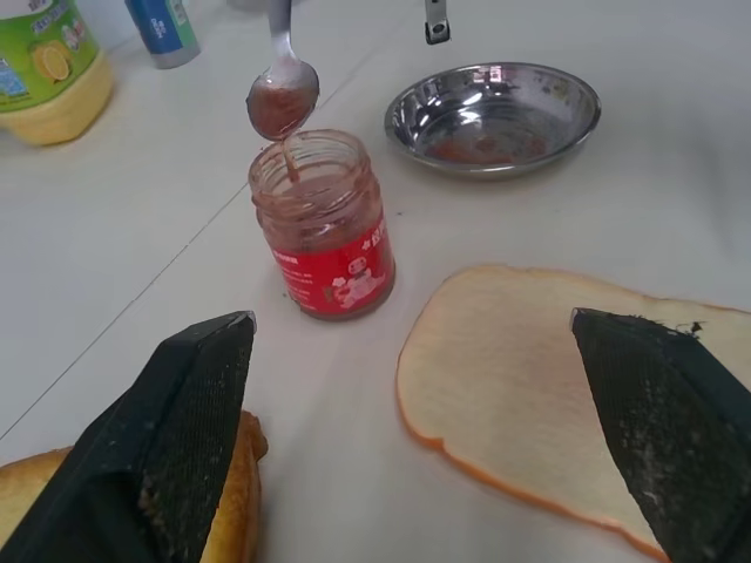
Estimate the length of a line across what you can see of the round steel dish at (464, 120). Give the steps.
Physical span ≈ 13.9 cm
Edge pixels: (385, 120), (597, 120)
Span in pixels = 597 - 385 = 212 px
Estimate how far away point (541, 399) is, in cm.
17.9
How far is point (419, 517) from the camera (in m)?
0.167
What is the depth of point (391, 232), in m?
0.277
